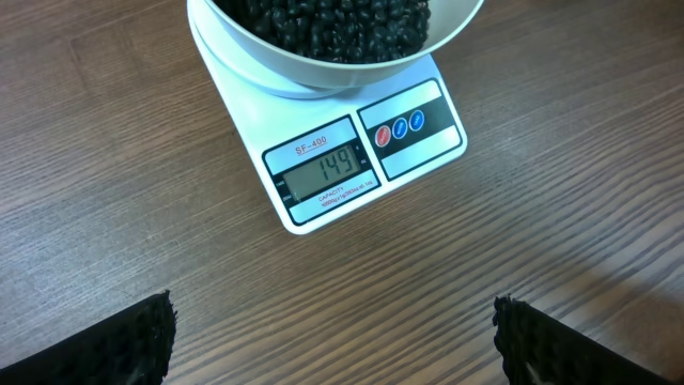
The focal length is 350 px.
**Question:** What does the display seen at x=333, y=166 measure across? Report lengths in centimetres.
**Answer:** My estimate is 2.0 cm.

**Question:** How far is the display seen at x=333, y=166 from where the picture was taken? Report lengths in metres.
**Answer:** The display seen at x=333, y=166 sits about 0.241 m away.

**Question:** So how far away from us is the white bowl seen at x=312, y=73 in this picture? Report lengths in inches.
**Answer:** Roughly 6.9 in from the viewpoint.

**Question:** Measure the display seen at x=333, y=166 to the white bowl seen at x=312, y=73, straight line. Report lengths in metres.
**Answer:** They're about 0.079 m apart.

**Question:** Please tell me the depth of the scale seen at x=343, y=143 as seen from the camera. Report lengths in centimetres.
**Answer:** It's roughly 24.2 cm from the lens.

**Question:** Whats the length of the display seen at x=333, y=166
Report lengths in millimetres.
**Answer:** Approximately 51 mm.

